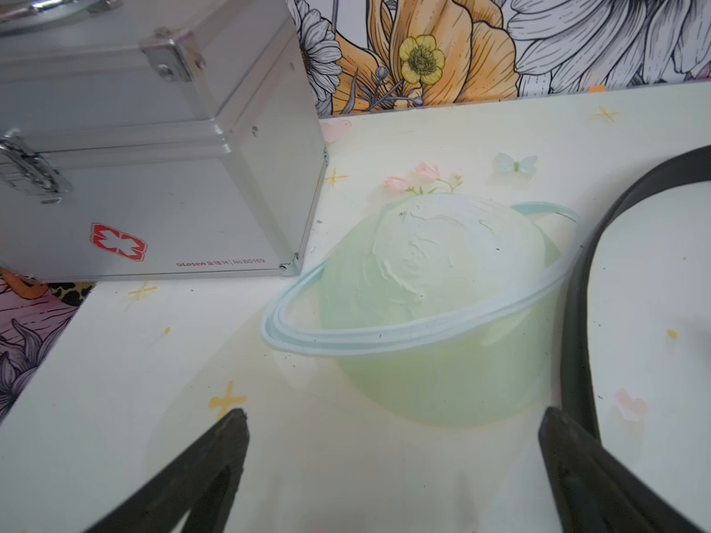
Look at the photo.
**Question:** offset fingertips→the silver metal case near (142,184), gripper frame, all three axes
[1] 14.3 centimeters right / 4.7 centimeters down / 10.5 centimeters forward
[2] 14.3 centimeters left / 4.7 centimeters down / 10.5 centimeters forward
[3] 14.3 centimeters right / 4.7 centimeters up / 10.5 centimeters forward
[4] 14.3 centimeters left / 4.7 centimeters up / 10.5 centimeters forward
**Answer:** 4

